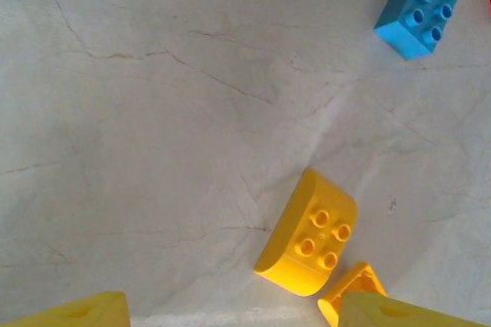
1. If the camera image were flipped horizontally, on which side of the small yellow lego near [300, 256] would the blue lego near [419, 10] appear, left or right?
left
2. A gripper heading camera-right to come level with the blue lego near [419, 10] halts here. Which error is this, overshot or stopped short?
stopped short
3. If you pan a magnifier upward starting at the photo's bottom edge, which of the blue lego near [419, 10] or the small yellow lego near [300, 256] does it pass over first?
the small yellow lego
